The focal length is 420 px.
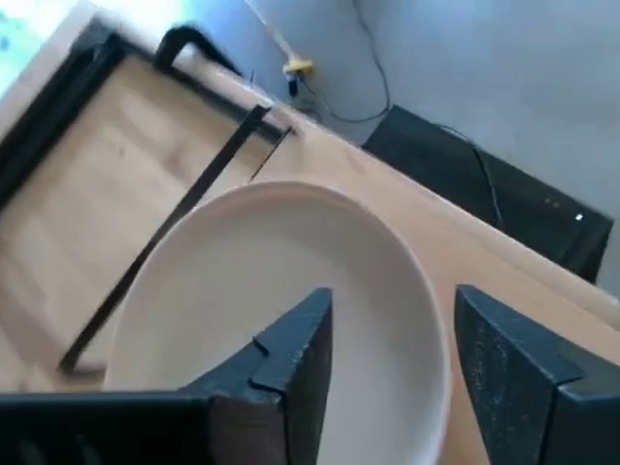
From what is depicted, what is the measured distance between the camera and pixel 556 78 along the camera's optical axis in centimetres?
123.0

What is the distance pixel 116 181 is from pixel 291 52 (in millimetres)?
1292

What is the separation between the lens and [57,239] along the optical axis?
56.9cm

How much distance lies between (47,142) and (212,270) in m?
0.502

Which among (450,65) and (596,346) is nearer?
(596,346)

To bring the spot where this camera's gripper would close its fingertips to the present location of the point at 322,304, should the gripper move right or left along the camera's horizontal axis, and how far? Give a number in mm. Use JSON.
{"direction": "left", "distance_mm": 20}

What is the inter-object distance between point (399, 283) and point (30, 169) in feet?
2.044

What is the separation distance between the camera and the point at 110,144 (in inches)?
22.97

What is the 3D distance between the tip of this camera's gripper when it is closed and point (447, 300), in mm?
118

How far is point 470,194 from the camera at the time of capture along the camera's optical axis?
70.4 centimetres

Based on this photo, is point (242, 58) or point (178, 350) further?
point (242, 58)

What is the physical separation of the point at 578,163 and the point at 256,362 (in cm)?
134.4

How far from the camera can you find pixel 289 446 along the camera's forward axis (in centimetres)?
6.1

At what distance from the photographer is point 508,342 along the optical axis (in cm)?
7.0

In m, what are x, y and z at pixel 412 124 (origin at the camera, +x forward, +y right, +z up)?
(0.793, 0.200, 0.209)

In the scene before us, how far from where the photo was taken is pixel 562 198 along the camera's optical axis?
640 millimetres

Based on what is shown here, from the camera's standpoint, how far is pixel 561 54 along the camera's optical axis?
4.085ft

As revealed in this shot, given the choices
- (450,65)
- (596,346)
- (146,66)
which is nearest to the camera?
(596,346)

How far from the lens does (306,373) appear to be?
71mm

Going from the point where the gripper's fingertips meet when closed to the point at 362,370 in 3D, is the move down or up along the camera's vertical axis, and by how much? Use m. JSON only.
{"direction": "down", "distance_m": 0.051}

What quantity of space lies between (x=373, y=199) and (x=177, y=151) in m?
0.356

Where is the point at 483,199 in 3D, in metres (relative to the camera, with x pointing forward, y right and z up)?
(0.692, 0.300, 0.057)

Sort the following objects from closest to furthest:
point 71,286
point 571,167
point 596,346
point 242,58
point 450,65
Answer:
point 596,346 → point 71,286 → point 571,167 → point 450,65 → point 242,58

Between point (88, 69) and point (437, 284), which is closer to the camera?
point (437, 284)

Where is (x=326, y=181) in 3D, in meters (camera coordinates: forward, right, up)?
(0.263, 0.011, 0.032)

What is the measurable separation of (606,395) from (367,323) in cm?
16.3

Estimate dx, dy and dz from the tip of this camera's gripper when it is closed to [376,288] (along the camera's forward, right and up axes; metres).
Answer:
(0.098, 0.011, -0.009)
